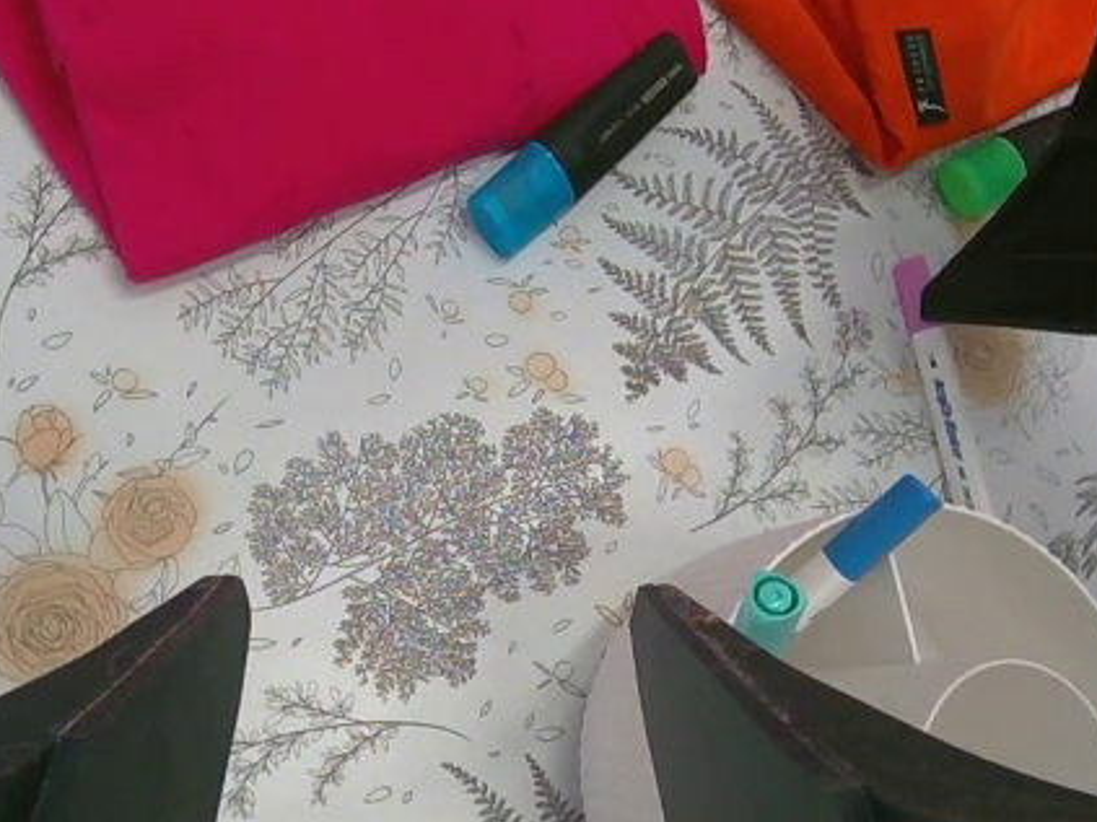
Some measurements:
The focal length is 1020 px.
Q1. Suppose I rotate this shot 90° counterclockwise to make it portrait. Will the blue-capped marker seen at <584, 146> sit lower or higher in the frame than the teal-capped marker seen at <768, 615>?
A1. Lower.

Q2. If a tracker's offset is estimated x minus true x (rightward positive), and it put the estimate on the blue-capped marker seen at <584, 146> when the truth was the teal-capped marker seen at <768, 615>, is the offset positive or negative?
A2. Negative.

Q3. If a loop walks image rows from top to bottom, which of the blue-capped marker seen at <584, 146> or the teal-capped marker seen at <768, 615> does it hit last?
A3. The teal-capped marker.

